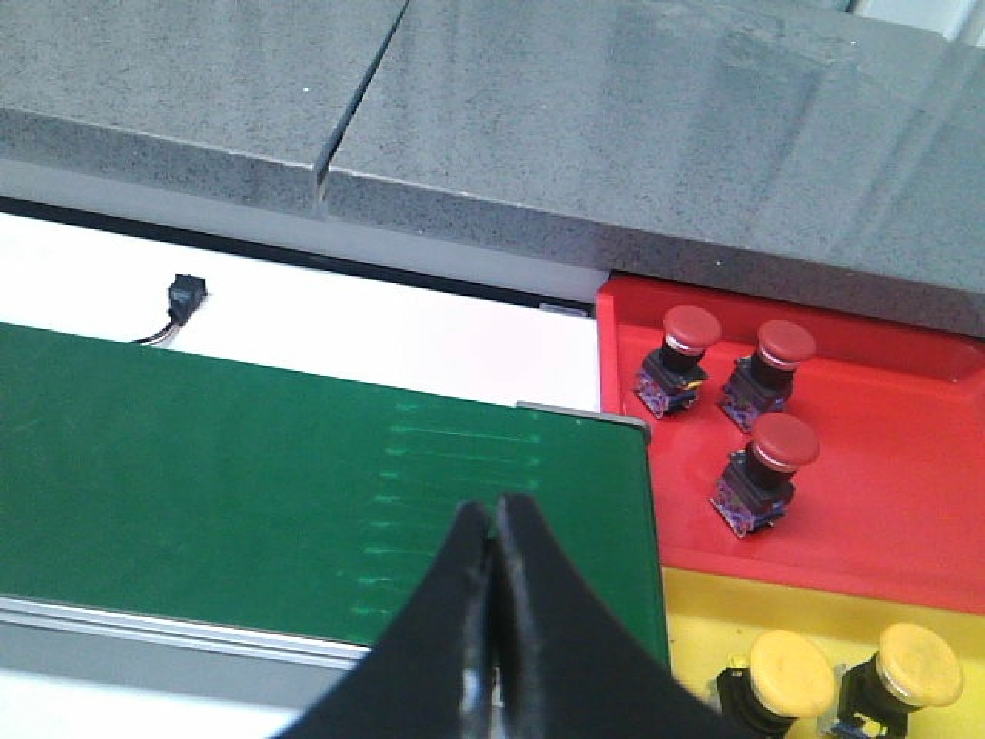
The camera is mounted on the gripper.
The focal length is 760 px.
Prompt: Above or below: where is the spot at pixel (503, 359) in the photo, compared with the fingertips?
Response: above

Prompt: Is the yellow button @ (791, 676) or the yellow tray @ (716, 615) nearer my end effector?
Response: the yellow button

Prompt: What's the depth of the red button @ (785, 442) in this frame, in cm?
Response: 42.8cm

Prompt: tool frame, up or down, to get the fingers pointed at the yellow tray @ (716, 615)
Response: down

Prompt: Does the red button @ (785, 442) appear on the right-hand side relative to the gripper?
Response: yes

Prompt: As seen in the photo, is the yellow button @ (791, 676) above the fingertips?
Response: no

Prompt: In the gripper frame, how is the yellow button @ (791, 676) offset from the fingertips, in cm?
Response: right by 12.6cm, then down by 17.5cm, then forward by 16.2cm

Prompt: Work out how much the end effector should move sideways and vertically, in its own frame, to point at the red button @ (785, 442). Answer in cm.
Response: right by 16.2cm, then down by 12.7cm

